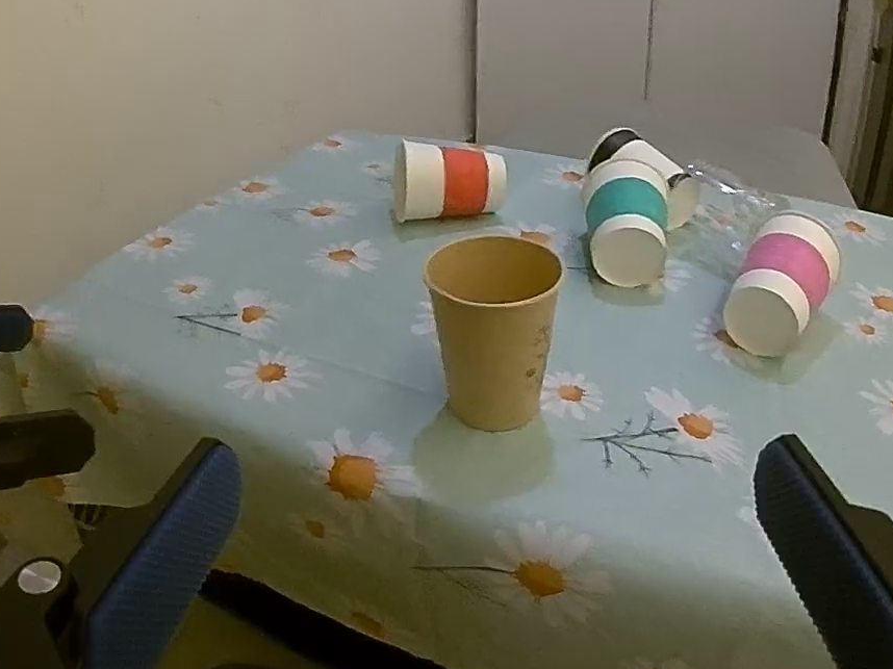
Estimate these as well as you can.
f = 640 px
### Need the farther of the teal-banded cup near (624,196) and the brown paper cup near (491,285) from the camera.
teal-banded cup

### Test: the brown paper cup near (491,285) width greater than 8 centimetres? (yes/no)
no

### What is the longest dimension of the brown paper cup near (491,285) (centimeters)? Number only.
10.1

